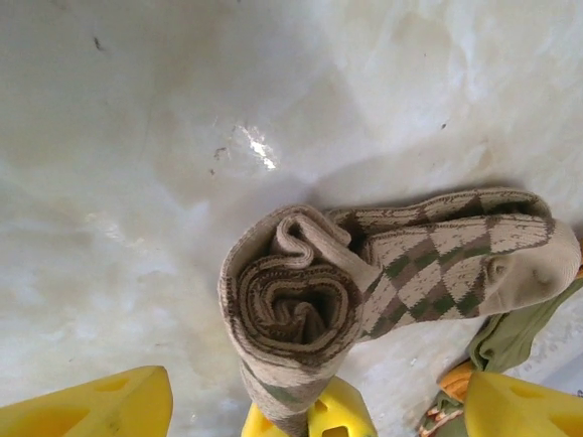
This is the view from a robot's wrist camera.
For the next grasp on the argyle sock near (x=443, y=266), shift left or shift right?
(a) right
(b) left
a
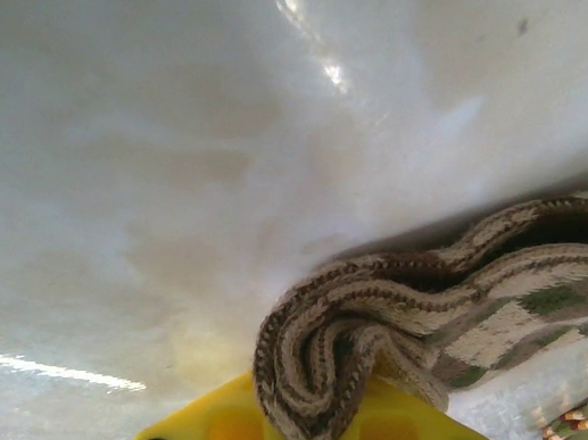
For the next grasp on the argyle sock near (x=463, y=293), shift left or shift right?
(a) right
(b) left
a
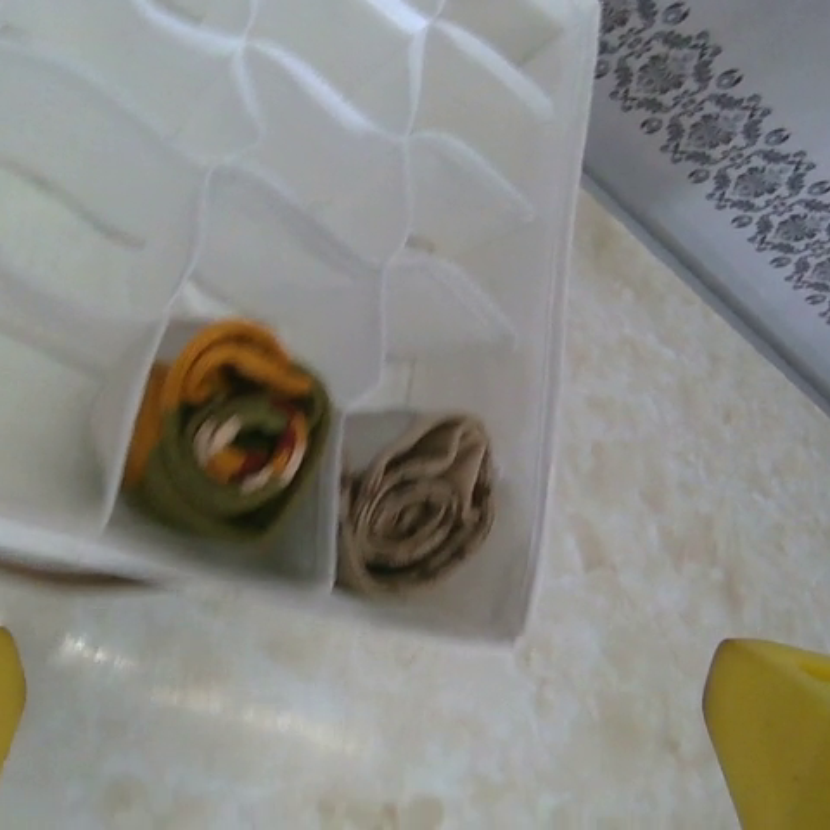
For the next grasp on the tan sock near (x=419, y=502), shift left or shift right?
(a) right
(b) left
a
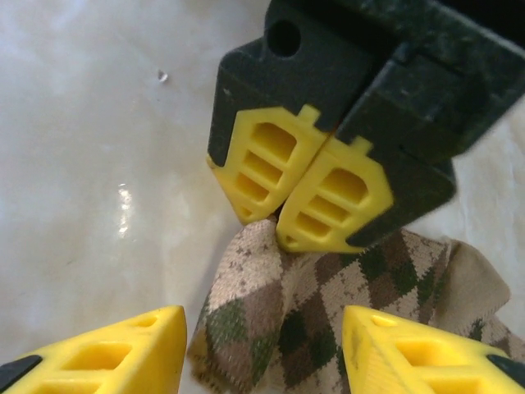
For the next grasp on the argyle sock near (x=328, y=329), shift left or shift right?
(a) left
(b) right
b
